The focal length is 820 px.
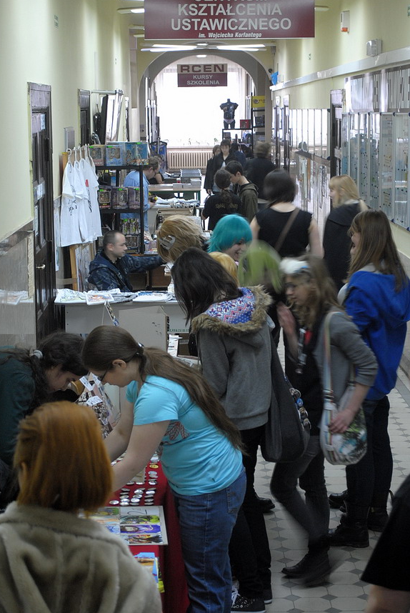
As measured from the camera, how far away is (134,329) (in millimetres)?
4070

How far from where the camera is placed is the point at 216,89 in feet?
124

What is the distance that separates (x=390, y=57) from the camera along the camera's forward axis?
7955 mm

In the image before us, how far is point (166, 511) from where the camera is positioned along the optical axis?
3.18m

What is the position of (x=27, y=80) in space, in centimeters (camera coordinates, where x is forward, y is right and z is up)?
(617, -133, 170)

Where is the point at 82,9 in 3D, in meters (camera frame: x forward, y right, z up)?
(9.77, -1.46, 3.53)

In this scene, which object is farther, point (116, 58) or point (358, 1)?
point (116, 58)

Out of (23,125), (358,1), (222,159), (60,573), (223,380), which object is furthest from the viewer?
(222,159)

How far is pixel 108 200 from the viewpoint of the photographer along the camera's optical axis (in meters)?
9.37

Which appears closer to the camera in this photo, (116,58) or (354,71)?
(354,71)

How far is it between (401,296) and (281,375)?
854 mm

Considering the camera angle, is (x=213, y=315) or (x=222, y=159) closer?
(x=213, y=315)

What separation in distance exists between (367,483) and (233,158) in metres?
11.3

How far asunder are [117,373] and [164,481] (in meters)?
0.85

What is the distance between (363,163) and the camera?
942cm

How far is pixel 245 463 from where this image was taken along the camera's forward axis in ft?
11.3

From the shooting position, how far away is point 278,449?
10.8ft

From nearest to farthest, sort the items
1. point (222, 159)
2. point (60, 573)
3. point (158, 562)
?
point (60, 573)
point (158, 562)
point (222, 159)

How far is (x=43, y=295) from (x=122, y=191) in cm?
274

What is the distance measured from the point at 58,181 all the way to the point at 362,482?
483cm

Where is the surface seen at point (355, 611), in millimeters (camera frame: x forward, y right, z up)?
(3617, 670, -1357)

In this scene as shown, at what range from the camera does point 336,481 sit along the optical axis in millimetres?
4971

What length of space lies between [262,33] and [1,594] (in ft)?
24.5
